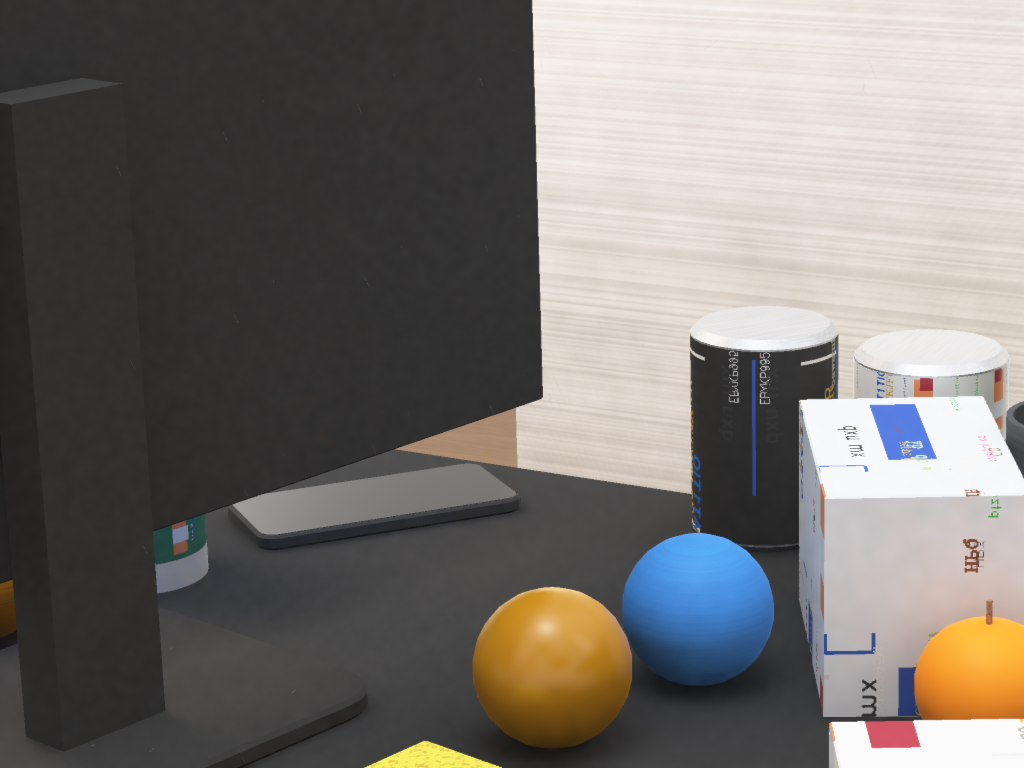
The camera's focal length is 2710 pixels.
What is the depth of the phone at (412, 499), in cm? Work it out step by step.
Actual span ≈ 14.6 cm
Edge pixels: (239, 526), (506, 485)
Span in the image = √((506 - 239)² + (526 - 485)²) = 270 px
Distance = focal length · actual span / span in the image = 2710 · 14.6 / 270 = 146.5 cm
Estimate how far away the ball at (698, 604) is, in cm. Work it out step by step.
Actual span ≈ 6.6 cm
Edge pixels: (698, 533), (698, 685)
Span in the image = 685 - 533 = 152 px
Distance = focal length · actual span / span in the image = 2710 · 6.6 / 152 = 117.7 cm
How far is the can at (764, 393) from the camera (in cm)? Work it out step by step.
Actual span ≈ 12.5 cm
Edge pixels: (764, 306), (764, 551)
Span in the image = 551 - 306 = 245 px
Distance = focal length · actual span / span in the image = 2710 · 12.5 / 245 = 138.3 cm
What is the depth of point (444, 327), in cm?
128.6
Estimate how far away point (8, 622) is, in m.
1.25
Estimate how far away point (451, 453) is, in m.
4.06
